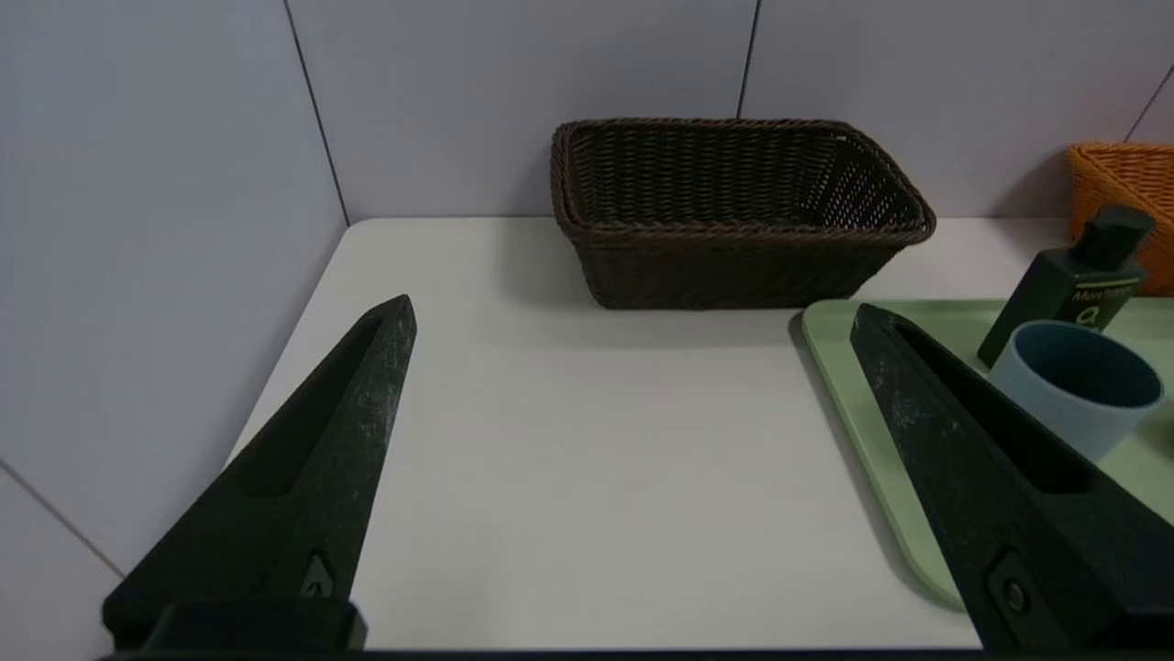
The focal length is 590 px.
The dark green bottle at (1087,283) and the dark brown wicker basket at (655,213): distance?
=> Roughly 352 mm in a straight line.
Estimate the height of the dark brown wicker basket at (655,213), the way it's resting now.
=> It's 103 mm tall.
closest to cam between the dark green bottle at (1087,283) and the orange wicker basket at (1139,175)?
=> It looks like the dark green bottle is nearer.
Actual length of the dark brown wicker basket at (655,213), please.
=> That's around 289 mm.
